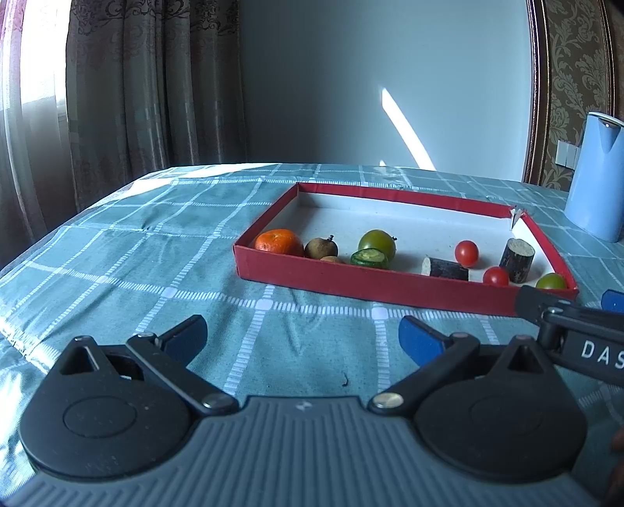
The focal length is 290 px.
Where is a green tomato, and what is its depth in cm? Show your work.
Pixel: (378, 240)
Opposite edges: (362, 237), (395, 249)
Span in the image = sqrt((395 - 362)**2 + (249 - 237)**2) = 35 px
Actual span ~ 3.3 cm
Distance = focal length * actual span / span in the image = 290 * 3.3 / 35 = 27.3 cm
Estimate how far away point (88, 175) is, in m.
0.681
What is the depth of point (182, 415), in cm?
5.2
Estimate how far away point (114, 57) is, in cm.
59.6
